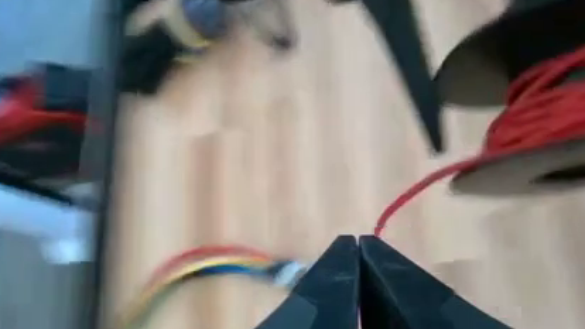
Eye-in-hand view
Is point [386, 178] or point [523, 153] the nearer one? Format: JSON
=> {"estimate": "point [523, 153]"}
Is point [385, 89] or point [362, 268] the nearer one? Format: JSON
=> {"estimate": "point [362, 268]"}
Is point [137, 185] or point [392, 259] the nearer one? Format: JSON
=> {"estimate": "point [392, 259]"}
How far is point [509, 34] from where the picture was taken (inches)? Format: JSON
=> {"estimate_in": 4}
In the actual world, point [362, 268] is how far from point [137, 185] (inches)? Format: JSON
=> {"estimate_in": 16}
